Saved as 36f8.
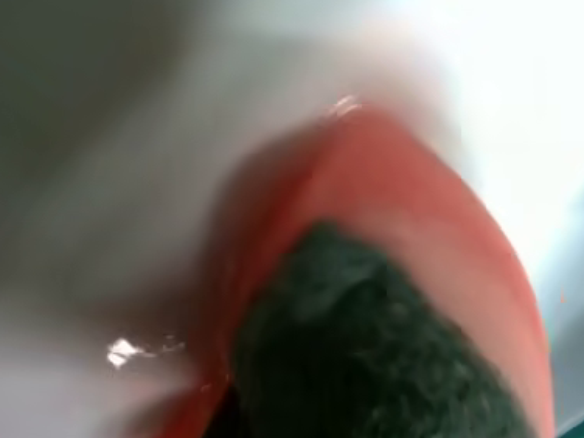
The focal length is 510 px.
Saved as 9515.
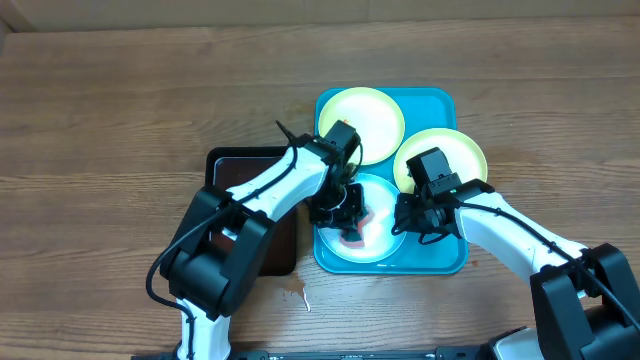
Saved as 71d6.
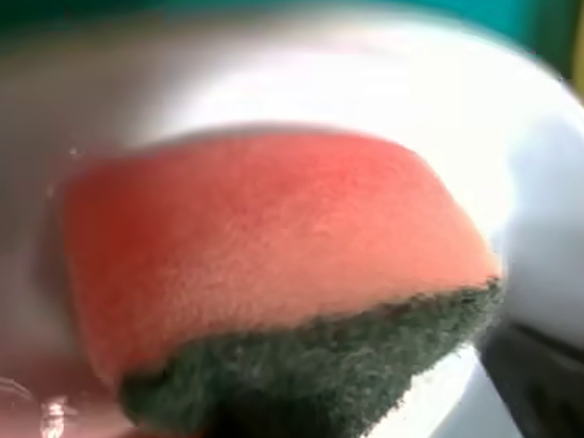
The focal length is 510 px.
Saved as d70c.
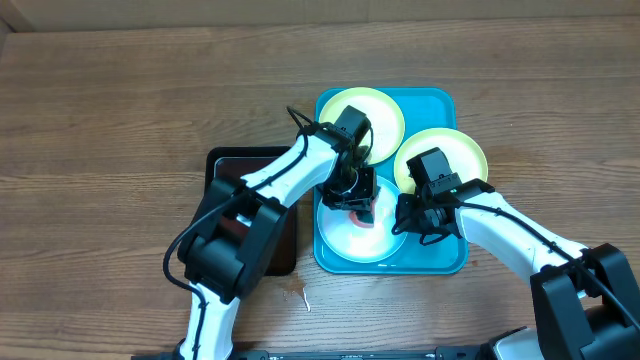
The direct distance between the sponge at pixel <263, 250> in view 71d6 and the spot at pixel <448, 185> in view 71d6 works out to 4.2 cm.
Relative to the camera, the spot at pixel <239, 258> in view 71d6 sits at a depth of 6.6 cm.
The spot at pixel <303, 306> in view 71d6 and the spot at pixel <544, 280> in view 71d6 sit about 7.7 cm from each other.
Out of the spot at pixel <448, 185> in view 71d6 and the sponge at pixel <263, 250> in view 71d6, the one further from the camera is the spot at pixel <448, 185> in view 71d6.
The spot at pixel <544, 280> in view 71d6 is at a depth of 11.8 cm.
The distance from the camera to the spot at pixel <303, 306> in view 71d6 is 6.6 cm.
